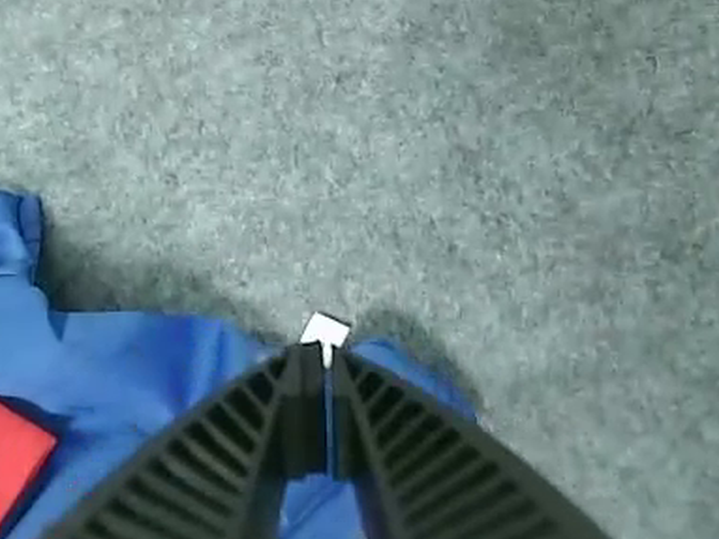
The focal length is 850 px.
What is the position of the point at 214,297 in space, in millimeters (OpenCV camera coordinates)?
(-52, 10, 304)

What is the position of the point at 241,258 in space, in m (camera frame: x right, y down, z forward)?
(-0.042, -0.004, 0.303)

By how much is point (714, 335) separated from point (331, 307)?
12.7 centimetres

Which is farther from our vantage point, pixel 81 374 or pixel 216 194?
pixel 216 194

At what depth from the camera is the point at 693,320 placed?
278 millimetres

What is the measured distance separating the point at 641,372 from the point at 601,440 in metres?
0.026

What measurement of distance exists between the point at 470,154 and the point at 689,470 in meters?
0.126

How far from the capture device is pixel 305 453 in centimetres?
12.5

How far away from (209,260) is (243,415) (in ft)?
0.625

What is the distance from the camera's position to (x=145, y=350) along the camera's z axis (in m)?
0.277

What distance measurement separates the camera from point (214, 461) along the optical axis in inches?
4.14

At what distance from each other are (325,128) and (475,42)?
0.199 ft

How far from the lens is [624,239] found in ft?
0.923

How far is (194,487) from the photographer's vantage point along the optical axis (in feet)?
0.327

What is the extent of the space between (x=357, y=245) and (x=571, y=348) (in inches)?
3.17

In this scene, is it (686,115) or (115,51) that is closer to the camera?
(686,115)

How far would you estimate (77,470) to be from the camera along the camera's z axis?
27.9 centimetres

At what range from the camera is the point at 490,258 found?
288mm

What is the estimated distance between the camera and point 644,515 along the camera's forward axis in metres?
0.279

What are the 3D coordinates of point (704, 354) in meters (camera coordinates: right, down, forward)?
(0.113, 0.027, 0.277)

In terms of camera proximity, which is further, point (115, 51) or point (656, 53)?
point (115, 51)
